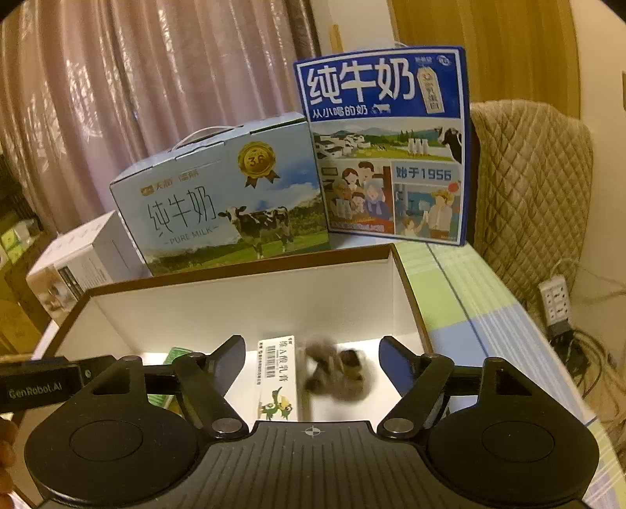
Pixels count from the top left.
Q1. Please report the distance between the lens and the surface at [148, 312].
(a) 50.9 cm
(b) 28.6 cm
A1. (b)

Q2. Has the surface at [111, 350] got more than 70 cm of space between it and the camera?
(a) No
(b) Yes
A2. (a)

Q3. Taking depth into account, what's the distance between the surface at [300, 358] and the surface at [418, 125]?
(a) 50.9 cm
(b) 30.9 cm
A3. (b)

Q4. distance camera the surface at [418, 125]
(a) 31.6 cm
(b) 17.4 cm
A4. (a)

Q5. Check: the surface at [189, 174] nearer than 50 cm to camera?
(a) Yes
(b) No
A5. (a)

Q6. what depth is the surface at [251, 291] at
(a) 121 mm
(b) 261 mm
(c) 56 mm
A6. (b)

